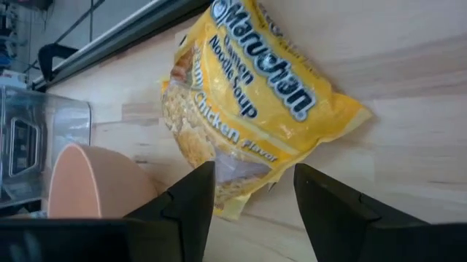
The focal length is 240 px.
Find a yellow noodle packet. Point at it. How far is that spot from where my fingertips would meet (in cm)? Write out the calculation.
Where the fingertips would meet: pixel (256, 172), depth: about 10.9 cm
Yellow noodle packet: pixel (253, 108), depth: about 12.9 cm
Ahead = object depth - fingertip depth = 12.9 - 10.9 = 2.0 cm
Right of the fingertips: about 0.0 cm
Down from the fingertips: about -3.1 cm
Total distance = sqrt(ahead^2 + right^2 + down^2) = sqrt(2.0^2 + 0.0^2 + (-3.1)^2) = 3.7 cm
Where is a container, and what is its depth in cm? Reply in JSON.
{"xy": [46, 119], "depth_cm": 34.0}
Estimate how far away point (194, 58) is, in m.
0.174
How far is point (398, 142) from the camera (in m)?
0.120
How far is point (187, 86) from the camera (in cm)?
16.8
